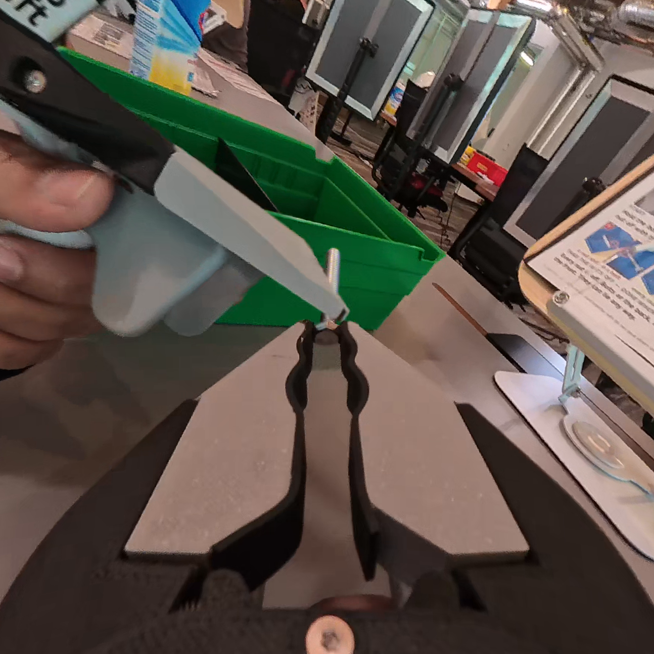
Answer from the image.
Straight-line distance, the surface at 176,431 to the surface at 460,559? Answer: Around 6.0 centimetres, point to point.
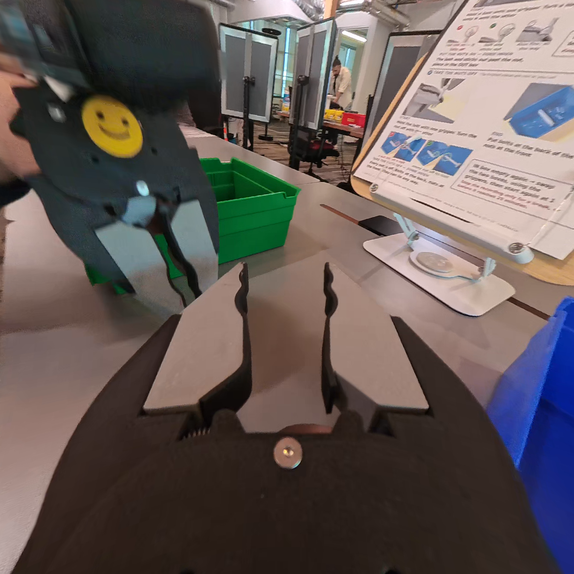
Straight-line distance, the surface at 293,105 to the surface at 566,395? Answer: Around 123.8 centimetres, point to point.
